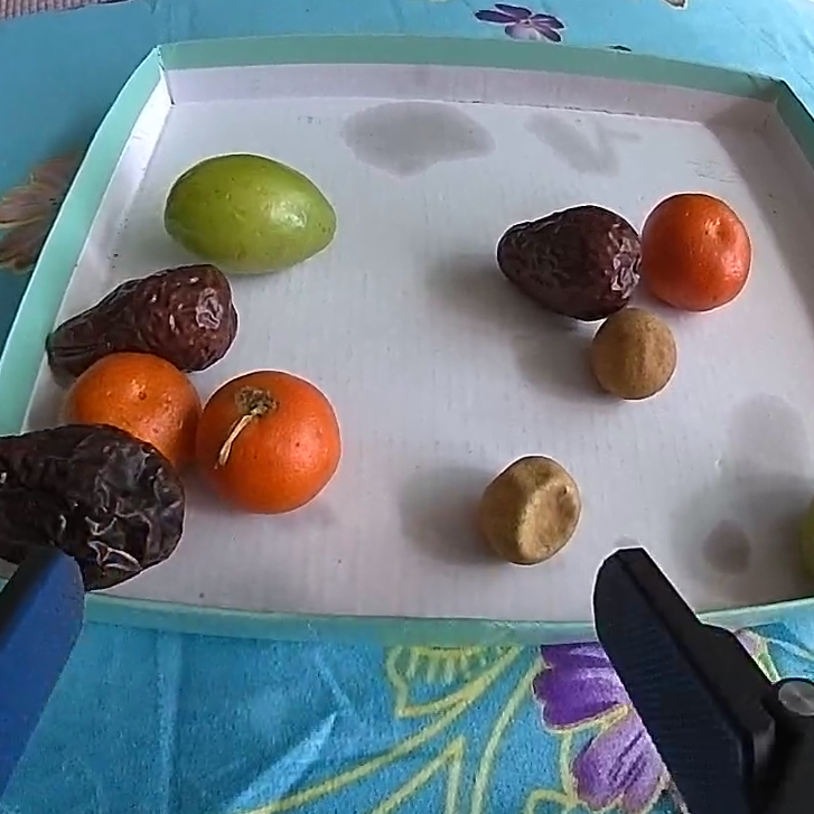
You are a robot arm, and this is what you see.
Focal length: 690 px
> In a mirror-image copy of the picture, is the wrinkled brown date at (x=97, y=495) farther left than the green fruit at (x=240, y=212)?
No.
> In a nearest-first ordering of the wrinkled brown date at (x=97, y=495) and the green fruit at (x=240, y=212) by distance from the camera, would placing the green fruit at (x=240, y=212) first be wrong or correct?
Wrong.
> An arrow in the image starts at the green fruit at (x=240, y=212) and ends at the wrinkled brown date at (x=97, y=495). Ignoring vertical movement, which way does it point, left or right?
Left.
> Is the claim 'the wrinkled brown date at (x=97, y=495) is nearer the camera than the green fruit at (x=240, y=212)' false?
No.
